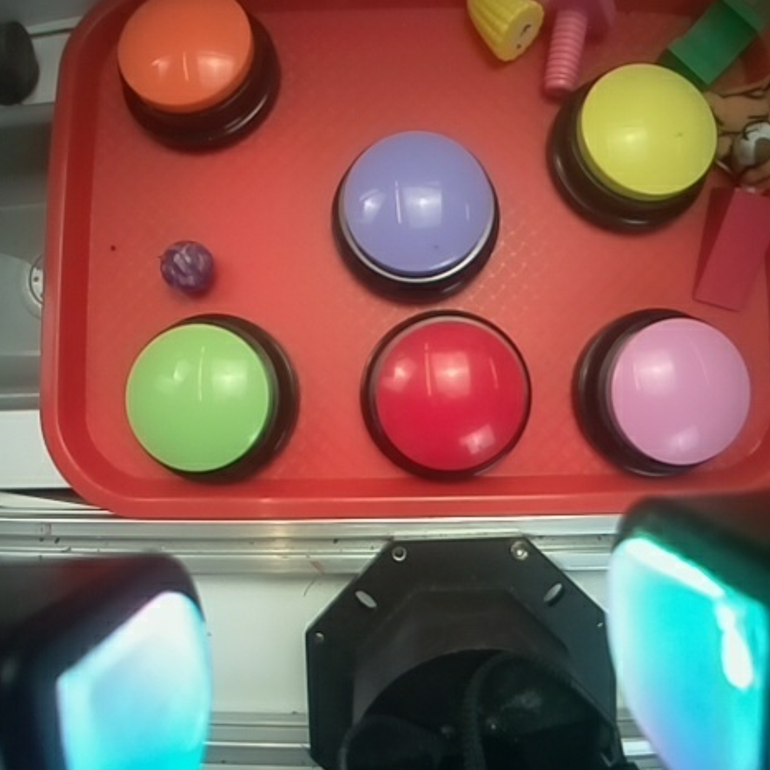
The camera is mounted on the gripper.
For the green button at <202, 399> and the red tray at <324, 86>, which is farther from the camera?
The red tray

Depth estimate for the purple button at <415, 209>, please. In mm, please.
Approximately 257 mm

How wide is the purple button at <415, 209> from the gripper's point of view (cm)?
Approximately 7.5 cm

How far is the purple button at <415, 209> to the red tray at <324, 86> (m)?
Approximately 0.103 m

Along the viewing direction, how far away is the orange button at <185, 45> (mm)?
Approximately 258 mm

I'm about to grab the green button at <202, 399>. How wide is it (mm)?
Approximately 71 mm

